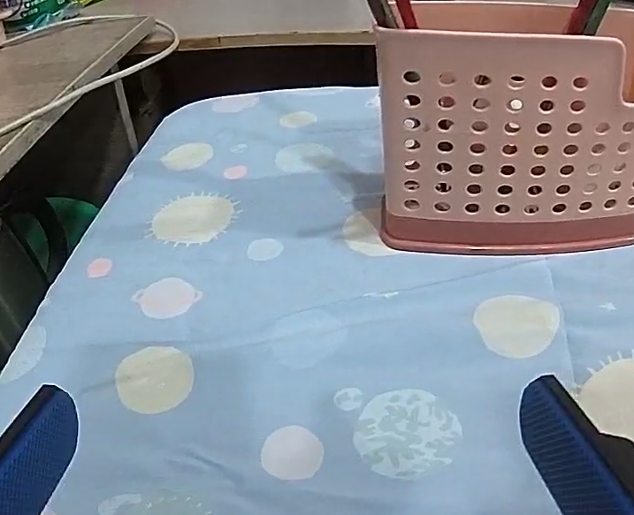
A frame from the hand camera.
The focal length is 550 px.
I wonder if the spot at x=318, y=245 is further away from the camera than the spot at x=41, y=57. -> No
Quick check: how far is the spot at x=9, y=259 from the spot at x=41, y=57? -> 22.7cm
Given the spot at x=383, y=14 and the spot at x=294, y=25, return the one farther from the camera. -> The spot at x=294, y=25
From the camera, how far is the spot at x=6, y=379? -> 28.8cm
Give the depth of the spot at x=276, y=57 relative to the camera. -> 60.8cm
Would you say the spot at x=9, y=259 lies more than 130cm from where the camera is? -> No
